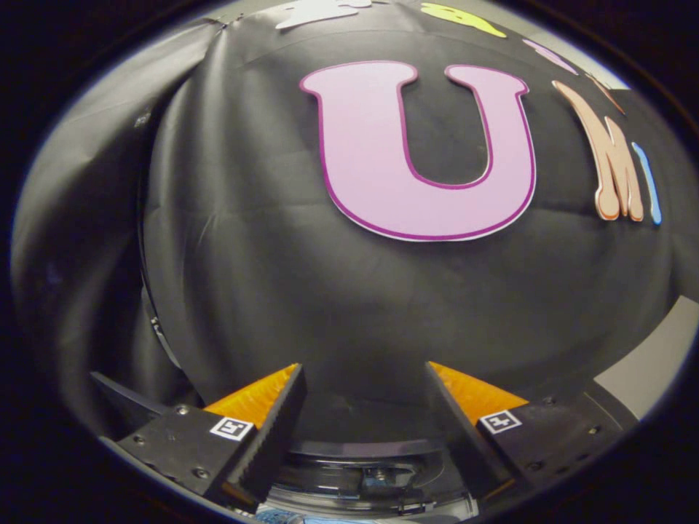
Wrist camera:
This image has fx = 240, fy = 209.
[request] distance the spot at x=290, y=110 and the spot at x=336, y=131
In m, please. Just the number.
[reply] 0.077
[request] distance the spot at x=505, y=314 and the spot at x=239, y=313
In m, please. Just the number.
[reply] 0.334
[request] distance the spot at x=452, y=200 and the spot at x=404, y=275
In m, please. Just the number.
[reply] 0.110
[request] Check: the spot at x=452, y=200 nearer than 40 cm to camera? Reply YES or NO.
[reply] YES
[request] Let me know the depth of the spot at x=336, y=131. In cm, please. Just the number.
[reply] 23.5
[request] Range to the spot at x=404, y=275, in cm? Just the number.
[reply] 25.6
